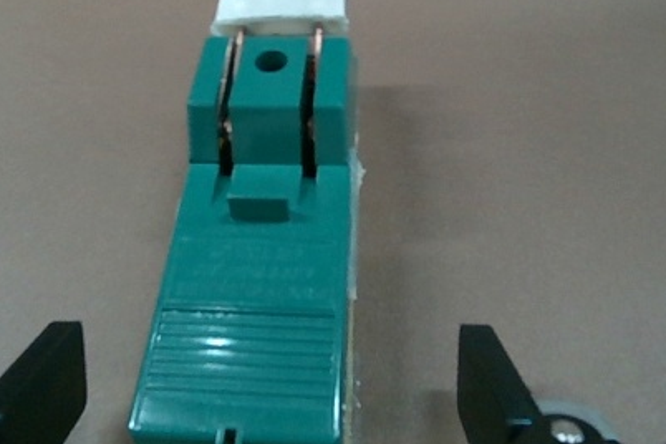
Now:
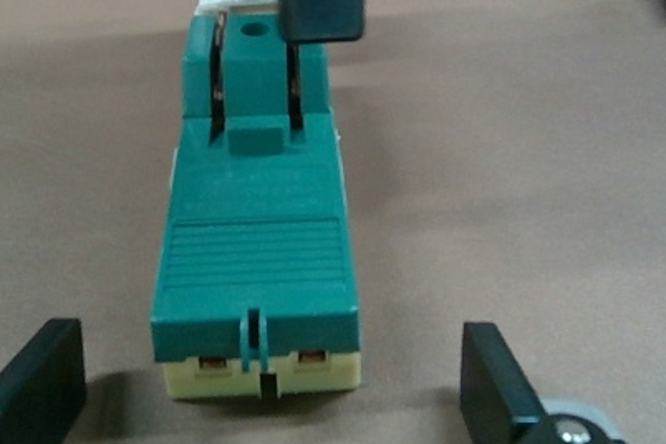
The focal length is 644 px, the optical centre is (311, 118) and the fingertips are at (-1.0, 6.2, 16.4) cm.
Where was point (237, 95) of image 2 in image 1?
[245, 143]
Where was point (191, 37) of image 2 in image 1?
[200, 70]
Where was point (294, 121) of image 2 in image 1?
[307, 172]
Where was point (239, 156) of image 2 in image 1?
[241, 221]
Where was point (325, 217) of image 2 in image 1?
[320, 313]
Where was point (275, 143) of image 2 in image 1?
[280, 211]
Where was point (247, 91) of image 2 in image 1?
[255, 140]
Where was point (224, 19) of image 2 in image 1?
[242, 37]
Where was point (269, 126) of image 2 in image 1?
[271, 196]
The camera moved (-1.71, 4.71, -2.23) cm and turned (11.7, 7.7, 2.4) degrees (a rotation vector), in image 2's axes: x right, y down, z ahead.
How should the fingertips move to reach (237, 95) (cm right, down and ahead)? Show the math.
Match in image 1: (245, 143)
Lens distortion: small
Without the rotation = (245, 143) rotated by (-11.7, -7.7, -2.4) degrees = (156, 285)
Parallax in y = 285 - 95 = 190 px
Pixels from centre = 285 - 118 = 167 px
Depth = (focal length * move down - pixels from centre * move ahead) / parallax = (644 * 4.71 - 167 * (-2.23)) / 190 = (3033.24 - (-372.41)) / 190 = 3405.65 / 190 = 17.9 cm
Right of the camera = (x - centre x) * depth / focal length = (237 - 311) * 17.9 / 644 = -2.1 cm
Down from the camera = (y - centre y) * depth / focal length = (95 - 118) * 17.9 / 644 = -0.6 cm
From the fingertips = (right, down, depth) - fingertips = (-2.1, -0.6, 17.9) - (-1.0, 6.2, 16.4) = (-1.1, -6.8, 1.5) cm
Between the fingers? no
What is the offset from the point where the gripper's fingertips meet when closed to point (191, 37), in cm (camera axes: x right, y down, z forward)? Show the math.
Match in image 1: (200, 70)
Lens distortion: small
Without the rotation = (200, 70) rotated by (-11.7, -7.7, -2.4) degrees = (108, 210)
Parallax in y = 210 - 37 = 173 px
Pixels from centre = 210 - 118 = 92 px
Depth = (focal length * move down - pixels from centre * move ahead) / parallax = (644 * 4.71 - 92 * (-2.23)) / 173 = (3033.24 - (-205.16)) / 173 = 3238.4 / 173 = 18.7 cm
Right of the camera = (x - centre x) * depth / focal length = (191 - 311) * 18.7 / 644 = -3.5 cm
Down from the camera = (y - centre y) * depth / focal length = (37 - 118) * 18.7 / 644 = -2.4 cm
From the fingertips = (right, down, depth) - fingertips = (-3.5, -2.4, 18.7) - (-1.0, 6.2, 16.4) = (-2.5, -8.6, 2.3) cm
Between the fingers? no
